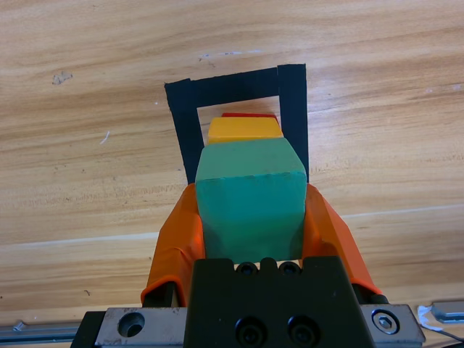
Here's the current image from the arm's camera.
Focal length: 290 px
Working up from the photo's lower edge, would the yellow cube located at [244, 129] be met later than the green cube located at [251, 199]?
yes
A robot ignoring depth compares the image sizes of the green cube located at [251, 199] and the tape square. Would it underestimate or overestimate the true size of the tape square relative to the green cube located at [251, 199]?
underestimate
If a robot cleared objects in order of distance from the camera, nearest first, would the green cube located at [251, 199] be cleared before the tape square?
yes
